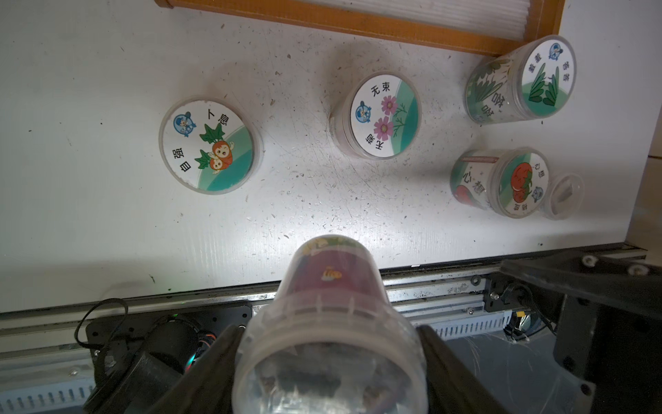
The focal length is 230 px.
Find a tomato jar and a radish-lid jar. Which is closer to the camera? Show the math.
Tomato jar: pixel (501, 183), depth ≈ 28.1 cm
Radish-lid jar: pixel (209, 145), depth ≈ 21.0 cm
Compare the depths: 21.0 < 28.1
Closer: radish-lid jar
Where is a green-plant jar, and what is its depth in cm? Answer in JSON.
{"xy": [519, 78], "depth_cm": 26.4}
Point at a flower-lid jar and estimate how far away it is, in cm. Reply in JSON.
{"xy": [383, 116], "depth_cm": 23.7}
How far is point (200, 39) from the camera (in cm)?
26.3
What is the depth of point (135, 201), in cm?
28.3
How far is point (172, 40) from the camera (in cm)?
25.8
